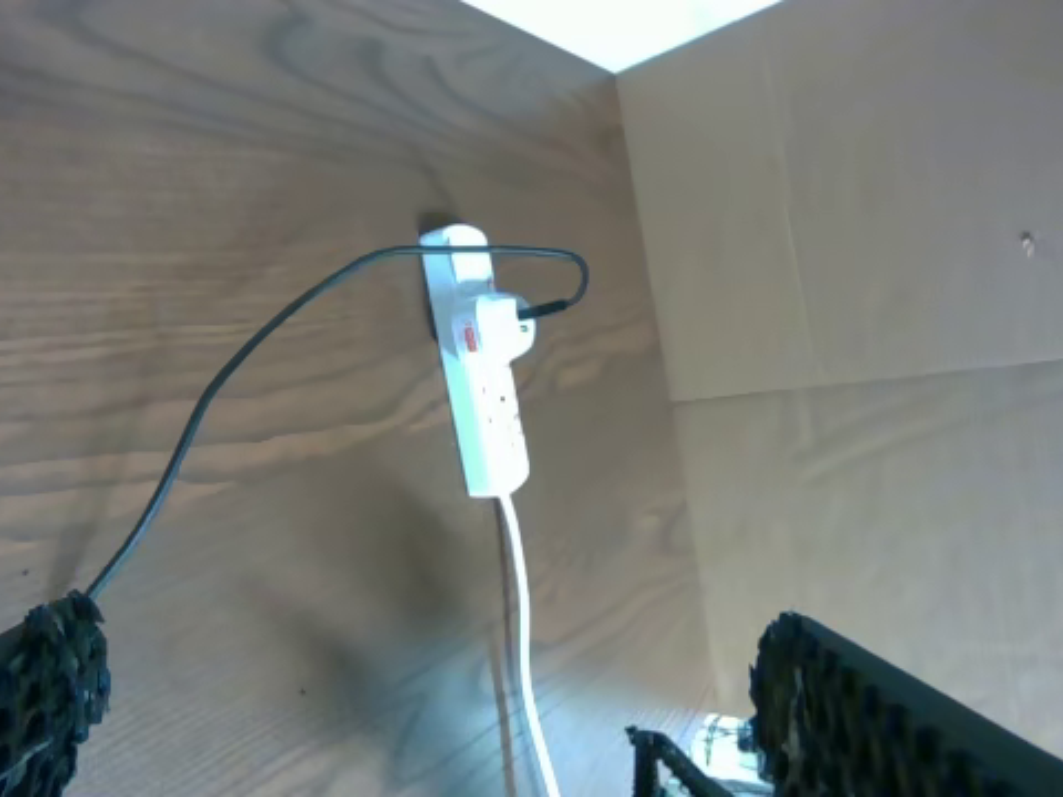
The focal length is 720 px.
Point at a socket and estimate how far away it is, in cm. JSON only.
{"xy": [486, 339], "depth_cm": 50.9}
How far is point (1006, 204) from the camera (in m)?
0.666
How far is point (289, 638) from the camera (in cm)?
40.8
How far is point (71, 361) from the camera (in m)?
0.331
